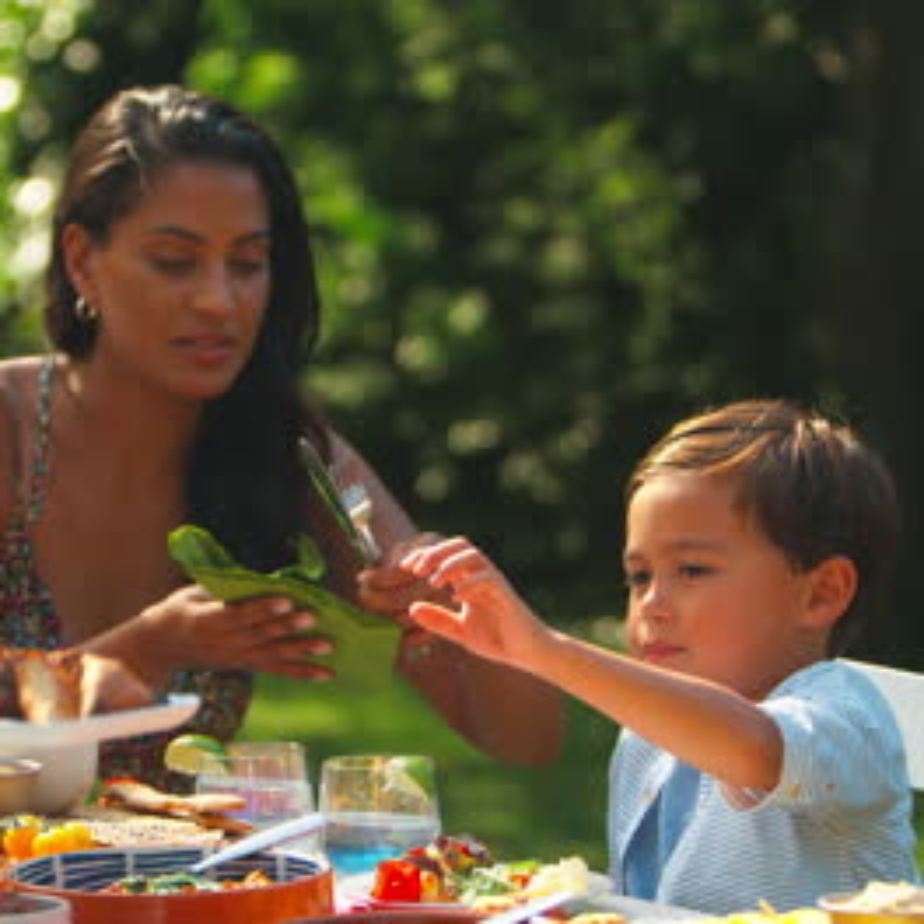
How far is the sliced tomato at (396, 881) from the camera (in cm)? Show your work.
Edges: (371, 889), (422, 889)
Actual size across the line of sight ≈ 5.4 cm
Size in the image = 422 − 371 = 51 px
Focal length ≈ 2360 px
Depth = focal length × actual size ÷ size in the image = 2360 × 5.4 ÷ 51 = 249.9 cm
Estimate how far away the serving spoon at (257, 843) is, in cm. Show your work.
Edges: (189, 868), (326, 820)
Actual size across the line of sight ≈ 15.0 cm
Size in the image = √((326 − 189)² + (868 − 820)²) = 145 px
Depth = focal length × actual size ÷ size in the image = 2360 × 15.0 ÷ 145 = 244.1 cm
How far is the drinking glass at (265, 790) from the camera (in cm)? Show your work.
Edges: (194, 789), (313, 789)
Actual size across the line of sight ≈ 14.7 cm
Size in the image = 313 − 194 = 119 px
Depth = focal length × actual size ÷ size in the image = 2360 × 14.7 ÷ 119 = 291.5 cm
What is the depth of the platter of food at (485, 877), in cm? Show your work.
Edges: (337, 881), (606, 884)
Actual size across the line of sight ≈ 28.7 cm
Size in the image = √((606 − 337)² + (884 − 881)²) = 269 px
Depth = focal length × actual size ÷ size in the image = 2360 × 28.7 ÷ 269 = 251.8 cm
